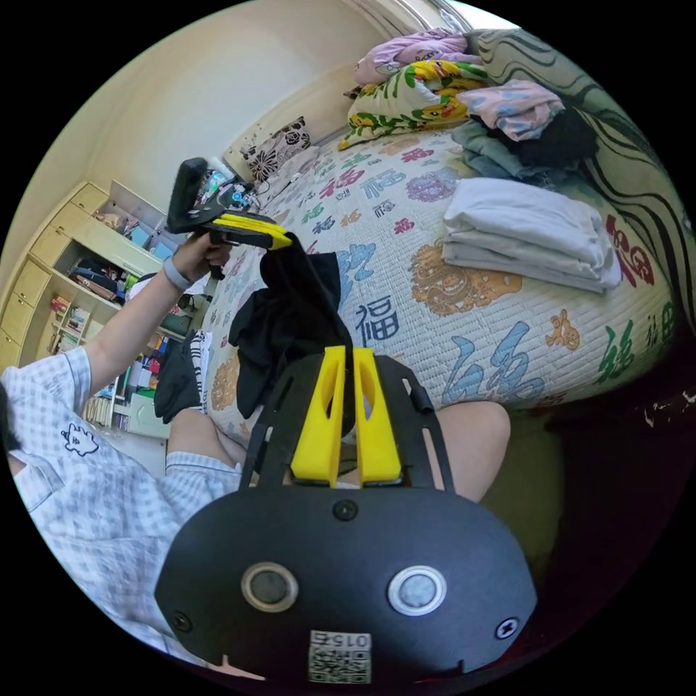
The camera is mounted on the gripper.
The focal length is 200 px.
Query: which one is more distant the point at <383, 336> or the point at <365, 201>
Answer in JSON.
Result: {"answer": "point at <365, 201>"}
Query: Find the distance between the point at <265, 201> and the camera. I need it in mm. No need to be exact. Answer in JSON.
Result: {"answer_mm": 1098}
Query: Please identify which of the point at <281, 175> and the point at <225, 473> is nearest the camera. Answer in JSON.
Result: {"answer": "point at <225, 473>"}
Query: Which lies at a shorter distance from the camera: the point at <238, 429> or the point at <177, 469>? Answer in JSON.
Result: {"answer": "point at <177, 469>"}
